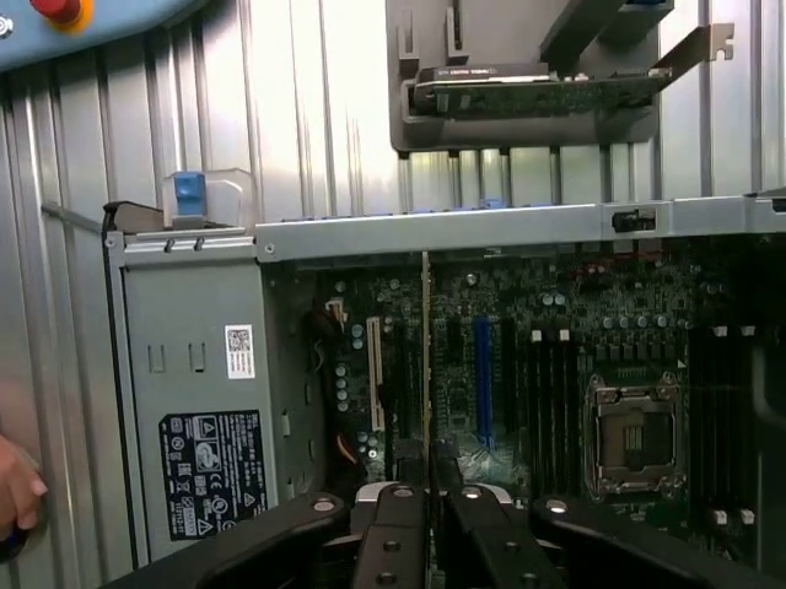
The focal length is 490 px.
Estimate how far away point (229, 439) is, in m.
0.233
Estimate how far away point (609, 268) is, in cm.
36.7
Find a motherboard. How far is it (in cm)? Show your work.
Location: (582, 371)
Edges: (331, 401), (749, 390)
Apparent size = √((749 − 331)² + (401 − 390)²) = 418 px
True size ≈ 32.3 cm
Depth = focal length × true size ÷ apparent size = 490 × 32.3 ÷ 418 = 37.9 cm
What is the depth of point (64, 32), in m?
0.341
